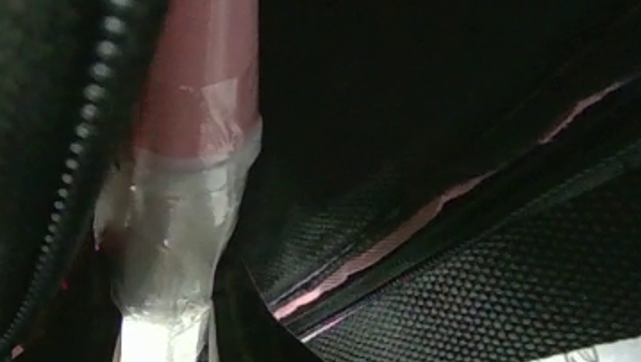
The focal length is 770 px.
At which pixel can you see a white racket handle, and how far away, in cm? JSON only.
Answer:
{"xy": [175, 248], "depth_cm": 11.7}

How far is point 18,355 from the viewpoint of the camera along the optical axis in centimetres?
8.9

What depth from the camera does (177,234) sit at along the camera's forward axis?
11.5 centimetres

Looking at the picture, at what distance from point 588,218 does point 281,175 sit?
69mm

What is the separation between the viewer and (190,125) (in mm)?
100

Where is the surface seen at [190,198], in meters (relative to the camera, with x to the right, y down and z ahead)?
(-0.019, 0.003, 0.110)

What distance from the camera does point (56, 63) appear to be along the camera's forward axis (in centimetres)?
6.3

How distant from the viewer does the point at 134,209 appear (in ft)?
0.369

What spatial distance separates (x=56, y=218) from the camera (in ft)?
0.264

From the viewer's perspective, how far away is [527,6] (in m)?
0.115

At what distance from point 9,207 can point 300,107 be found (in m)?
0.088

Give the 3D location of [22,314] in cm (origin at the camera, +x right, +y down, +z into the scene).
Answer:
(-3.7, 1.7, 9.2)

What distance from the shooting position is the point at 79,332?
0.096 meters
